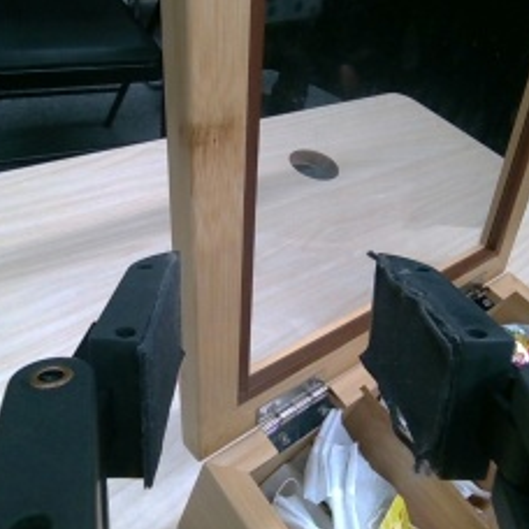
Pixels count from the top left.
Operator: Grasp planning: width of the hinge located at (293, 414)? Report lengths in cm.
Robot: 1.9 cm
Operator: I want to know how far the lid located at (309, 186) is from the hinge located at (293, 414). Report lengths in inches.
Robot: 3.7 in
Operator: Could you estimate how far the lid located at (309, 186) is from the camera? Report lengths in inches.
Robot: 6.7 in
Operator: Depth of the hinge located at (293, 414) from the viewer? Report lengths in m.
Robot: 0.206 m
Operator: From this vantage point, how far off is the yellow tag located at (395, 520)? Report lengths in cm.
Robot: 19.4 cm
